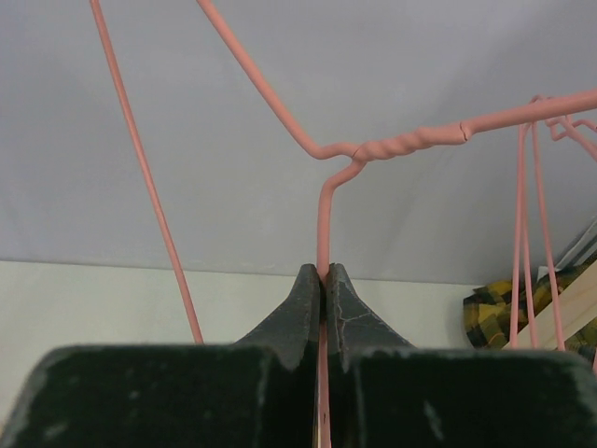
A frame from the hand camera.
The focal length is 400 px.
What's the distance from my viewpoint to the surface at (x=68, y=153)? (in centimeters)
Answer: Around 50.6 centimeters.
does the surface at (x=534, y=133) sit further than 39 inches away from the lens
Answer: Nope.
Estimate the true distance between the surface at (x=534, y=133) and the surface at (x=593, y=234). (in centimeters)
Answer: Around 25.8 centimeters.
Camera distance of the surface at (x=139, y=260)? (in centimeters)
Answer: Around 64.8 centimeters.
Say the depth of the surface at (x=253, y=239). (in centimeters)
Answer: Around 61.9 centimeters.
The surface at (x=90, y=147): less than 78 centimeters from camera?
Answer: Yep.
